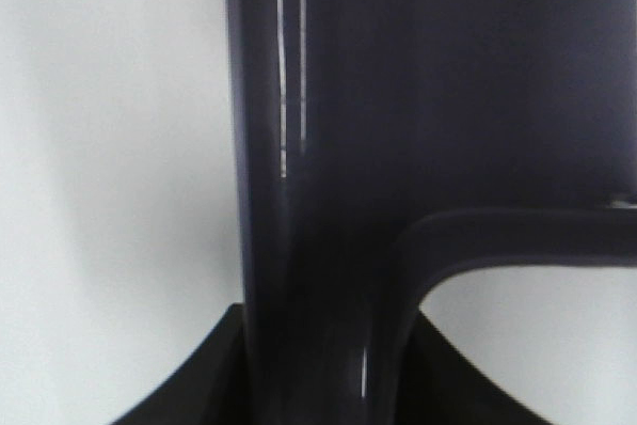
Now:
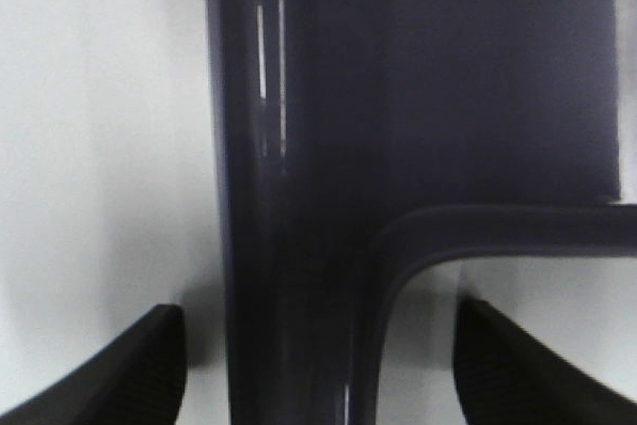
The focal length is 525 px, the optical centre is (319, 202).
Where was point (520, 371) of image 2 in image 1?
on the gripper
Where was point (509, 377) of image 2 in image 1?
on the gripper
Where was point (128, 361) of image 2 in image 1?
on the gripper
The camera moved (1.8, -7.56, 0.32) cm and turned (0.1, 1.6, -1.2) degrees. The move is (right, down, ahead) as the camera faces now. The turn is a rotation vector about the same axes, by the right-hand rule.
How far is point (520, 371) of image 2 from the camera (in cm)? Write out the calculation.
Match in image 1: it moves with the camera, so can't triangulate
Estimated depth ≈ 9.0 cm
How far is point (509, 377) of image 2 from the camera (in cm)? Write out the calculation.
Match in image 1: it moves with the camera, so can't triangulate
Estimated depth ≈ 9.4 cm
